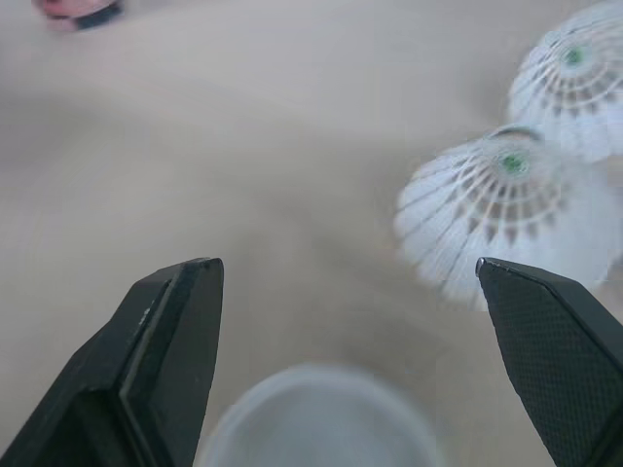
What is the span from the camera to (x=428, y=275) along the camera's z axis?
132mm

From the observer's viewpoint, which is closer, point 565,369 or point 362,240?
point 565,369

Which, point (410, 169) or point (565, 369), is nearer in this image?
point (565, 369)

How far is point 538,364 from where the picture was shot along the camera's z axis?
0.074 metres

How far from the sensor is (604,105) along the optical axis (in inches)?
6.41

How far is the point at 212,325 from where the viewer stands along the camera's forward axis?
87 millimetres

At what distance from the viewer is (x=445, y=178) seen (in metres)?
0.158

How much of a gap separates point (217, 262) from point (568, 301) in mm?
76

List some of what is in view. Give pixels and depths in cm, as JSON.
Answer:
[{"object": "shuttlecock", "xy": [507, 213], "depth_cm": 14.7}]

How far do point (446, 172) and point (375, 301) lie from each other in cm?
6.9

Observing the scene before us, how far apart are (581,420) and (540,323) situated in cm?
1.8

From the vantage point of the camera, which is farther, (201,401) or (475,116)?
(475,116)

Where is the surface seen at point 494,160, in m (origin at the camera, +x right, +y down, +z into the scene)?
(0.076, -0.033, 0.159)

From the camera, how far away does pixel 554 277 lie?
0.078 m

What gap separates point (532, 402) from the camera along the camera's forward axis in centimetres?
7.6

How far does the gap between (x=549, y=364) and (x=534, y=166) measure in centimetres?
11.0

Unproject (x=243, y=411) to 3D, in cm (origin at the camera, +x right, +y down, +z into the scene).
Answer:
(-2.0, 5.0, 10.9)

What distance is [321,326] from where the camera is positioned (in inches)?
4.84
